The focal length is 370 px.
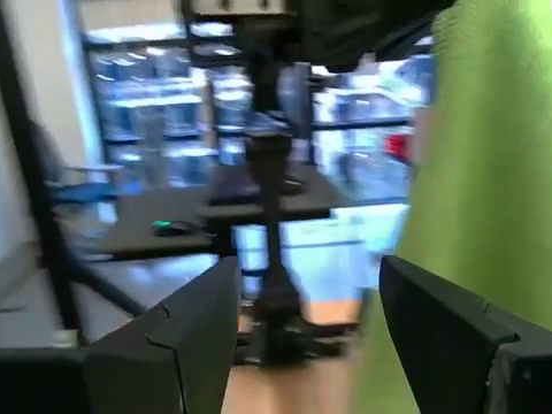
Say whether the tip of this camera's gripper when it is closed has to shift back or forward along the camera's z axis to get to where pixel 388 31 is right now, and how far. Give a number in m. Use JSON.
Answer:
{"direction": "forward", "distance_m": 0.069}

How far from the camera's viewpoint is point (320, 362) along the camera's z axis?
2.251 feet

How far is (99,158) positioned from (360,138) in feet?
8.051

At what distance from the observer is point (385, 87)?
3428 mm

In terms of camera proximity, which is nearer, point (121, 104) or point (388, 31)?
point (388, 31)

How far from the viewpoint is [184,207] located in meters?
1.371

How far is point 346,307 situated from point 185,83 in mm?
3048

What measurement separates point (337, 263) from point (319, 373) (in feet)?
7.214

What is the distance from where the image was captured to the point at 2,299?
257.1 centimetres

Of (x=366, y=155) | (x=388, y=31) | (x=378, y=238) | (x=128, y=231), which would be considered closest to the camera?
(x=388, y=31)

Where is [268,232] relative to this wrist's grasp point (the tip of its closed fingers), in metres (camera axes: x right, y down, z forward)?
(-0.024, 0.024, 0.505)

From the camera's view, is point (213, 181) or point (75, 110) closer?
point (213, 181)

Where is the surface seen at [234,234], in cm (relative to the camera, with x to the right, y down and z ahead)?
(-12.4, 8.0, 111.5)

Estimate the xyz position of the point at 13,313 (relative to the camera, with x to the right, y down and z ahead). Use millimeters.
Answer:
(-1687, 684, 2394)

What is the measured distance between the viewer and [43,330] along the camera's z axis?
2.202 metres

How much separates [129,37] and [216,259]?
9.485 ft

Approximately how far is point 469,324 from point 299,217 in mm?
1060

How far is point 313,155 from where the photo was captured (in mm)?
1610

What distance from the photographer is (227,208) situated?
1.103 metres

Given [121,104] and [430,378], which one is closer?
[430,378]

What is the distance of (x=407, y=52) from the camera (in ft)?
0.631

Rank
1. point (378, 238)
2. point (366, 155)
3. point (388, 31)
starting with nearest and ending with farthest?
point (388, 31), point (378, 238), point (366, 155)

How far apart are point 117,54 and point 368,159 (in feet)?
8.160

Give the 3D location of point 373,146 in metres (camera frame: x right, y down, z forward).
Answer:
(0.937, -0.580, 3.576)

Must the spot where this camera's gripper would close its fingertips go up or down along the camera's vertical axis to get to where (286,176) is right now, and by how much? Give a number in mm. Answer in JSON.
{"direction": "up", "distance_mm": 66}

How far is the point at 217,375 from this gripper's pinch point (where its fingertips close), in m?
0.042

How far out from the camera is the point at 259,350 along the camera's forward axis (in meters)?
0.691
